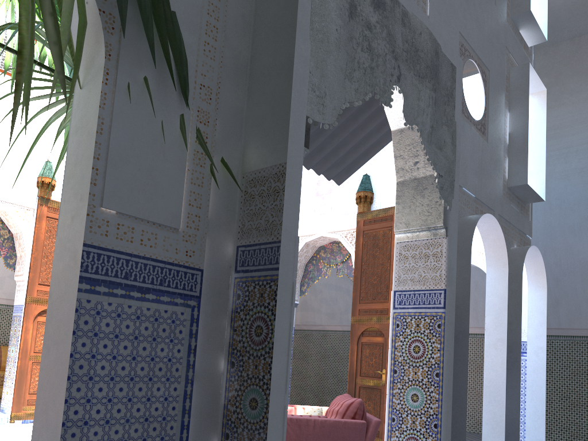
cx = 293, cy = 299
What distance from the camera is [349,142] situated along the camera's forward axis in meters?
3.11

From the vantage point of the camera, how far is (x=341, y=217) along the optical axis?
5715mm

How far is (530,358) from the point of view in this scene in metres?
4.15

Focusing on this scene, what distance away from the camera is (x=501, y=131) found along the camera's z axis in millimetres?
3789

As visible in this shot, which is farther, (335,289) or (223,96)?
(335,289)

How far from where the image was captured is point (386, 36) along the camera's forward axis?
1957mm

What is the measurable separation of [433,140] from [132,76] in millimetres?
1376

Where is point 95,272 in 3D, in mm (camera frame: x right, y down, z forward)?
(-529, -73, 1342)

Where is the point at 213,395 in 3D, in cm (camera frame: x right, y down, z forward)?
(-27, 32, 165)

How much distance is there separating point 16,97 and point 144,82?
534 millimetres

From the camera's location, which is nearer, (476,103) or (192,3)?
(192,3)

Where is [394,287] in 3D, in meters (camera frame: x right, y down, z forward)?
(0.51, -0.06, 2.54)

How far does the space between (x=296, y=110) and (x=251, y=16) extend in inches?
21.8

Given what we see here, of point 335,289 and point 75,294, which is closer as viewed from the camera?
point 75,294

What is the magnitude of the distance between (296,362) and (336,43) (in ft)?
24.4

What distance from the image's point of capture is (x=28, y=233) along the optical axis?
5.61m

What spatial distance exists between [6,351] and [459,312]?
6825 mm

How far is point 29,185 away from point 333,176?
3991mm

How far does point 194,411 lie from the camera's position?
1.60 meters

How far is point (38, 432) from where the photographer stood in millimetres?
1189

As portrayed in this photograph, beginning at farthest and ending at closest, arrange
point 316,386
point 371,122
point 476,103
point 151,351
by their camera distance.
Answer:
point 316,386 > point 476,103 > point 371,122 > point 151,351

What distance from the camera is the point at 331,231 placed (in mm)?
5798

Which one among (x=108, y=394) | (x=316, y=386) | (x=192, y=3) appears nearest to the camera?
(x=108, y=394)
